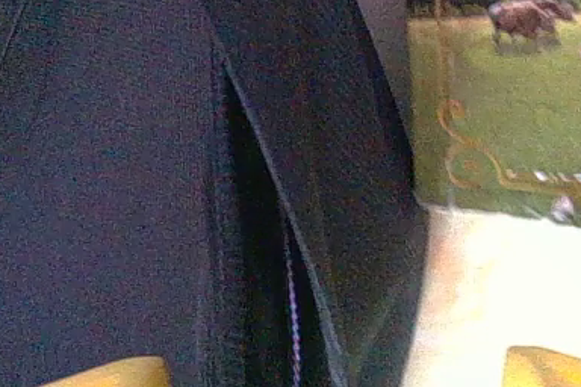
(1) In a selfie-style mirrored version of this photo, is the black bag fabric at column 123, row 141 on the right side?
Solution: yes
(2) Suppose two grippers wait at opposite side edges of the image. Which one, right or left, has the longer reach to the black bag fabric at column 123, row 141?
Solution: right
